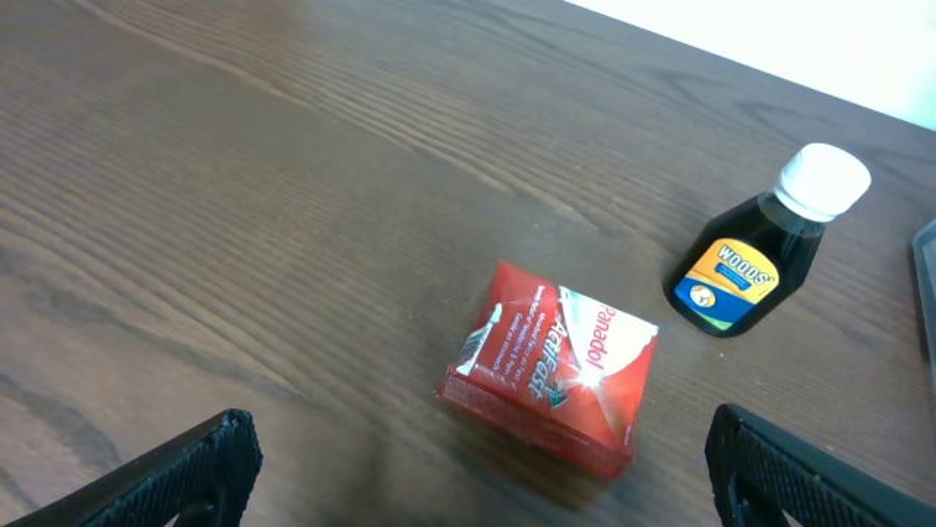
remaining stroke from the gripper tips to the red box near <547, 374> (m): 0.09
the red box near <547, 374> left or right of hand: right
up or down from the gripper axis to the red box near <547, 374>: down
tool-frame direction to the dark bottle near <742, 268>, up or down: down
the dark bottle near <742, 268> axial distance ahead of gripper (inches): 5
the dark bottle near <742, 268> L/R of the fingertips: right
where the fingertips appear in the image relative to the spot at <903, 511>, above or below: above
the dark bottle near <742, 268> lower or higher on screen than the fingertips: higher
